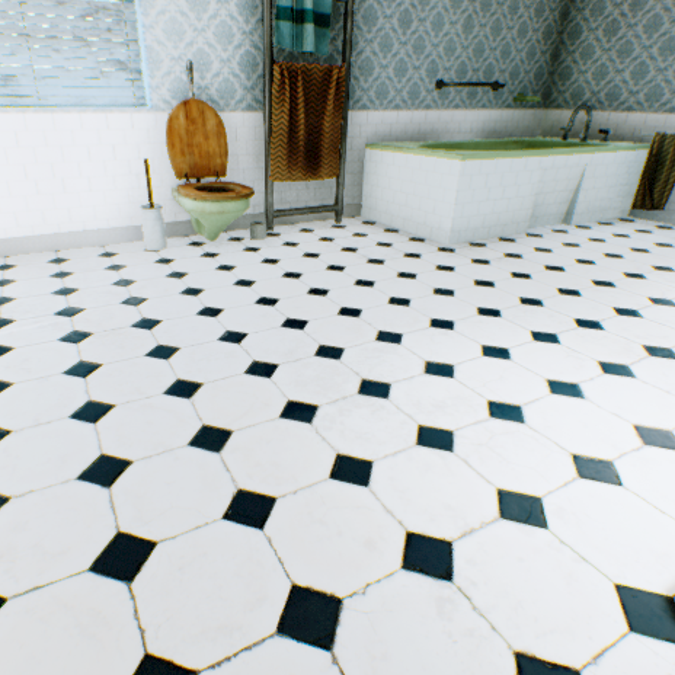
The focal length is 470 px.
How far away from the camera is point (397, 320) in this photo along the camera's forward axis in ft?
9.89

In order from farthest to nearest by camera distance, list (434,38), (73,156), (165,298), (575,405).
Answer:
(434,38), (73,156), (165,298), (575,405)

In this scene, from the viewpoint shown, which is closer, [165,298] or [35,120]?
[165,298]

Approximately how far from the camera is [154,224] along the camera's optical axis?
4.06 metres

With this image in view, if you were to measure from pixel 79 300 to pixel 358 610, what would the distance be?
2.74m

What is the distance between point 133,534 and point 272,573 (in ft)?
1.53

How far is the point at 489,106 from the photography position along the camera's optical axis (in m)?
6.19

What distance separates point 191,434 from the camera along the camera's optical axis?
188 centimetres

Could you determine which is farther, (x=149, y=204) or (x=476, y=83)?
(x=476, y=83)

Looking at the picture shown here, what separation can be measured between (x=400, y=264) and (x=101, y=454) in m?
2.97

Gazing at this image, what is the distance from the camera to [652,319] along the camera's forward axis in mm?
3238

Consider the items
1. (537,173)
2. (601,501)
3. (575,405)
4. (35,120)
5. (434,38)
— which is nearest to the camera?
(601,501)

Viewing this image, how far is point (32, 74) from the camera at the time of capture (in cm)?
346

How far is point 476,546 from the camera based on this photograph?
1.52 meters

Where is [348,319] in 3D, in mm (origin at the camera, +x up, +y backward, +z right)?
(121, -2994, 55)

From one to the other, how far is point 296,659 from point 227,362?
4.91ft

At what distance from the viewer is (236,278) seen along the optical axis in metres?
3.58

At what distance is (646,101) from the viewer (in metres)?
5.75

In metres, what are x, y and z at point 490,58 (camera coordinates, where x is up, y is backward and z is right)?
(3.44, -5.89, 1.85)

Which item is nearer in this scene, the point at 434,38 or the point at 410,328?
the point at 410,328

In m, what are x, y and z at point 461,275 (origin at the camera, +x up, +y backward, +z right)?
(0.50, -3.87, 0.98)

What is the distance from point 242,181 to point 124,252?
1.46 m

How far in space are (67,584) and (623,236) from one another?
5749 millimetres
